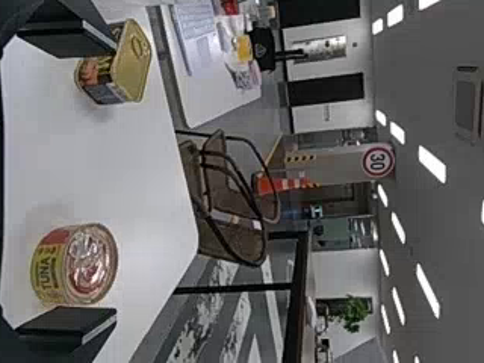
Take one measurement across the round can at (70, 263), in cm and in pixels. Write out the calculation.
Actual size: about 7.7 cm
Edge pixels: (32, 263), (117, 263)
Size in pixels = 117 - 32 = 85 px
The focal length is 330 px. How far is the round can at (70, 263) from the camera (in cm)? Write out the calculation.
Depth = focal length * actual size / size in pixels = 330 * 7.7 / 85 = 29.9 cm
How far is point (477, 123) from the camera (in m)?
3.400
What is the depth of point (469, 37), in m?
3.442
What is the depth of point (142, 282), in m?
0.446
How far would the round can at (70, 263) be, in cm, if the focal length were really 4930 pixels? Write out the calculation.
Depth = focal length * actual size / size in pixels = 4930 * 7.7 / 85 = 446.6 cm
